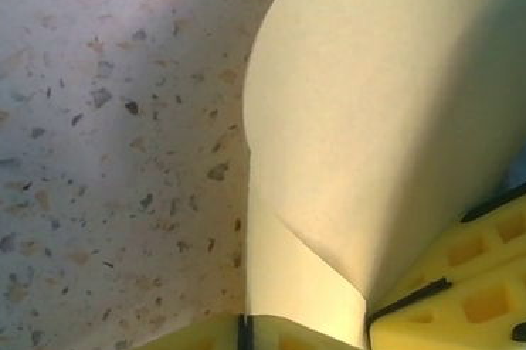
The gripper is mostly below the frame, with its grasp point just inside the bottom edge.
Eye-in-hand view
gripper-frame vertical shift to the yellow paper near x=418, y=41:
up: 0.037 m
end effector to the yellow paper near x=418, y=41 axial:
0.051 m
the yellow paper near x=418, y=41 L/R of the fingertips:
right
